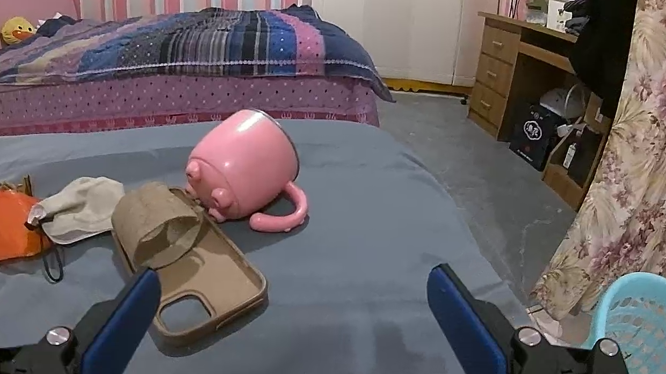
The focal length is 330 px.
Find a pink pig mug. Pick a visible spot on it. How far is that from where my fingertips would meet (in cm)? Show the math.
Where the fingertips would meet: at (294, 261), depth ≈ 12.9 cm
Pink pig mug: at (245, 167), depth ≈ 23.9 cm
Forward = object depth − fingertip depth = 23.9 − 12.9 = 11.0 cm
Right of the fingertips ≈ -3.5 cm
Down from the fingertips ≈ -3.9 cm
Distance = √(forward² + right² + down²) = √(11.0² + (-3.5)² + (-3.9)²) = 12.2 cm
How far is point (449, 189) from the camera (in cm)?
124.2
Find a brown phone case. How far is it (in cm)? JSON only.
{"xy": [205, 286], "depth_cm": 19.9}
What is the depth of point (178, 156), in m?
0.314
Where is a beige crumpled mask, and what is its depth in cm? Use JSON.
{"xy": [84, 210], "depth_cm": 23.0}
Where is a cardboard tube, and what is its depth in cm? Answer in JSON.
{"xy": [156, 226], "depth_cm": 19.3}
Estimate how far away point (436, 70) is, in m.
2.369
